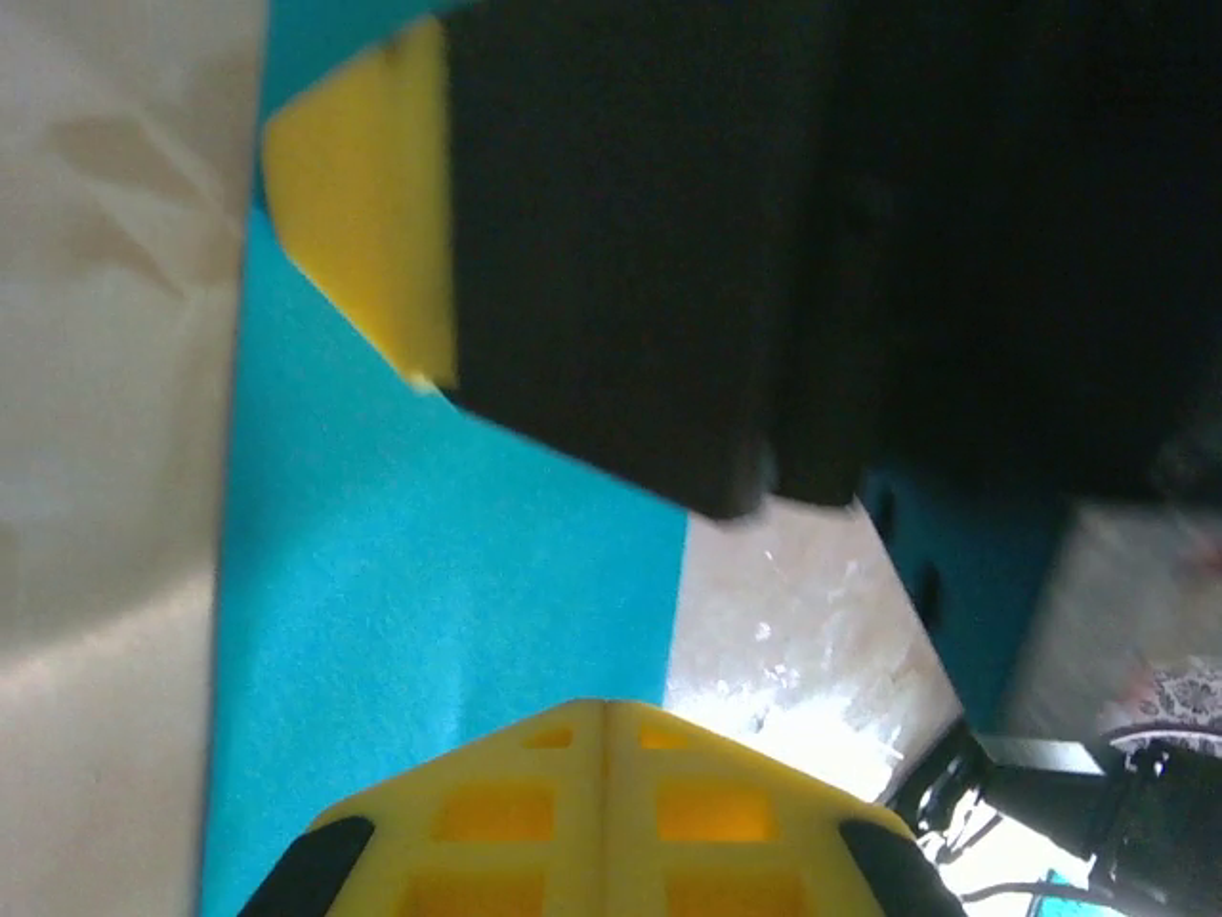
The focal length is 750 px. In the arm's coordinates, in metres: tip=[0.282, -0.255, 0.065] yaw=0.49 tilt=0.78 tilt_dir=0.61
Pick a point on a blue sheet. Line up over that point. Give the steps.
Blue sheet: at (434, 581)
Spot straight below the gripper: (398, 590)
Gap right in the image ≈ 0.006 m
Gap up in the image ≈ -0.001 m
Image right, in the arm's axes = (cos(yaw), sin(yaw)) = (cos(0.49), sin(0.49)) = (0.882, 0.471)
Image up, in the arm's axes = (-sin(yaw), cos(yaw)) = (-0.471, 0.882)
Move = gap right × image right + gap up × image up = 0.006 × (0.882, 0.471) + (-0.001) × (-0.471, 0.882) = (0.006, 0.002) m
Goal = tip + move = (0.282, -0.255) + (0.006, 0.002) = (0.288, -0.253) m
Distance to move = √(0.006² + 0.002²) = 0.006 m
Lined up already (within 0.02 m)? 0.006 < 0.02, so yes
